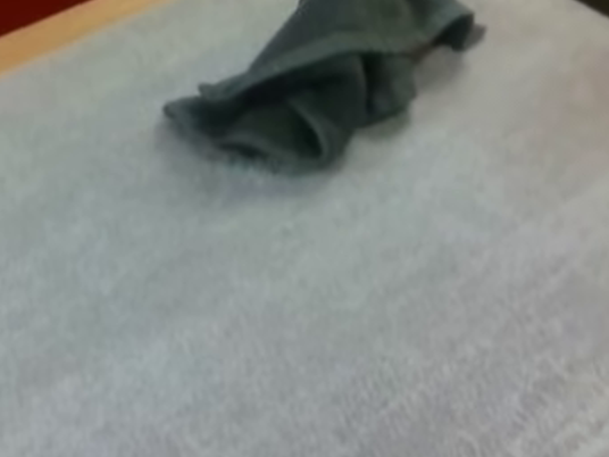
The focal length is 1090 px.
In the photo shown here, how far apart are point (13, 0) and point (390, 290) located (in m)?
0.688

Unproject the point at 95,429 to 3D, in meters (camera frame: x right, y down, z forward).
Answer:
(-0.099, 0.095, 0.511)

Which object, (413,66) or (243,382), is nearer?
(243,382)

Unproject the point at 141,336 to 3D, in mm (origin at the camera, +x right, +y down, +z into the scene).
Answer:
(-83, 55, 553)

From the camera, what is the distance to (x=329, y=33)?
65.0 centimetres

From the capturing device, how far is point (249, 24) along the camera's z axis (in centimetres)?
75.6

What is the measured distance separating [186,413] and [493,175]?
250 mm

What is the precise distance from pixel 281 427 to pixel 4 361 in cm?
14.2

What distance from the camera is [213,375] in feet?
1.768

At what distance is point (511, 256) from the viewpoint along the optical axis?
612mm

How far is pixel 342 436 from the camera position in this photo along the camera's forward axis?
1.701ft

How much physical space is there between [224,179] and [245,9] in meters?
0.179

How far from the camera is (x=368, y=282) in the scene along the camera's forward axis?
1.937 feet

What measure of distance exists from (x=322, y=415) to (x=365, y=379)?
0.031m

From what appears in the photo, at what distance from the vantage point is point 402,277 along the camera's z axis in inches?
23.44

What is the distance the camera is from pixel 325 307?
57.5cm

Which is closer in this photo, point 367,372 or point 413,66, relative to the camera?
point 367,372

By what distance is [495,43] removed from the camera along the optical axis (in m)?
0.758

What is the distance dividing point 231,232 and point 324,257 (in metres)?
0.055

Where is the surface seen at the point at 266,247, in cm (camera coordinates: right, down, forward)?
(-2.1, 1.0, 60.5)

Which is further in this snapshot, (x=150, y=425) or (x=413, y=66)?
(x=413, y=66)
